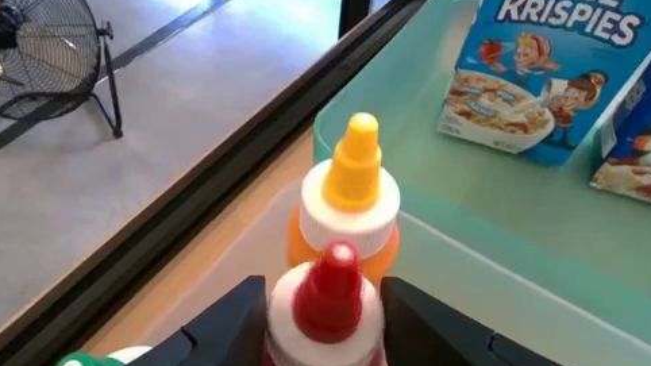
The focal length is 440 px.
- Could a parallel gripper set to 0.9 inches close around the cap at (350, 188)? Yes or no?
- Yes.
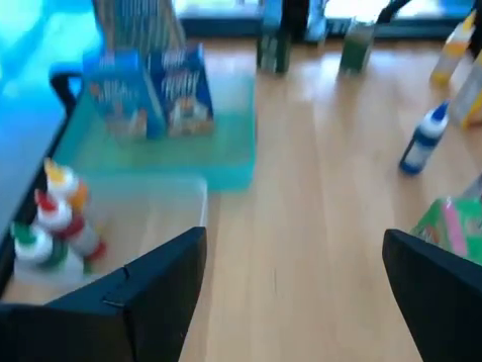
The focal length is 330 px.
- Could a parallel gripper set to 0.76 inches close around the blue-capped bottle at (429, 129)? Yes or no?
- No.
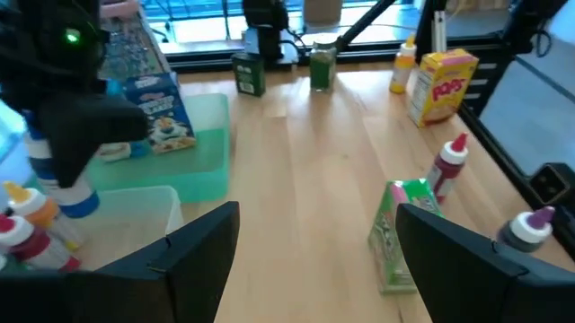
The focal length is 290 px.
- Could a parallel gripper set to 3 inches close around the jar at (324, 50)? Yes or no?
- Yes.
